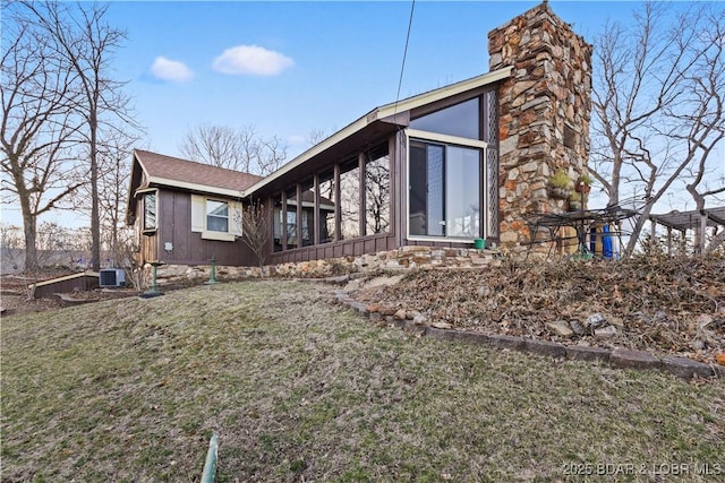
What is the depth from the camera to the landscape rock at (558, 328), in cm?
266.2
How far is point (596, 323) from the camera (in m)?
2.617
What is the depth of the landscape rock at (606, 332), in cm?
251.8
